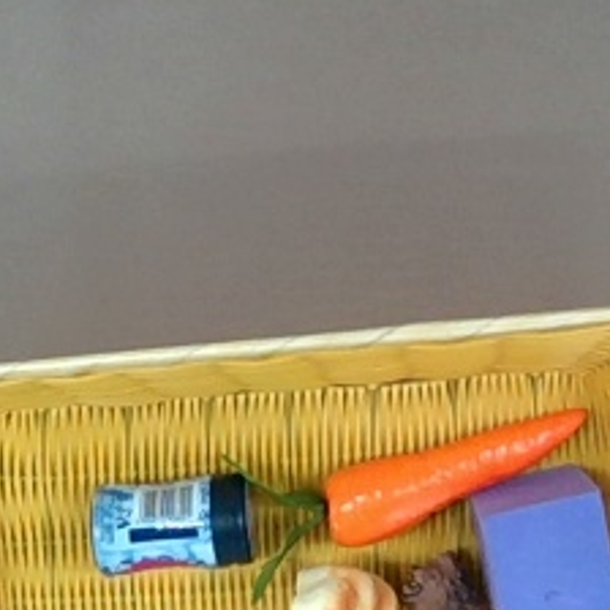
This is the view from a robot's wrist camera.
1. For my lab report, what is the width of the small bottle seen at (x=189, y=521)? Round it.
Around 4 cm, I'd say.
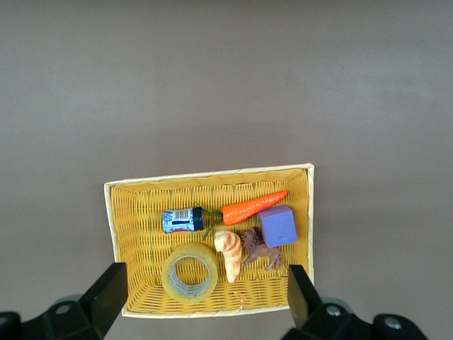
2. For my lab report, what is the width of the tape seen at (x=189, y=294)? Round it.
Around 11 cm, I'd say.
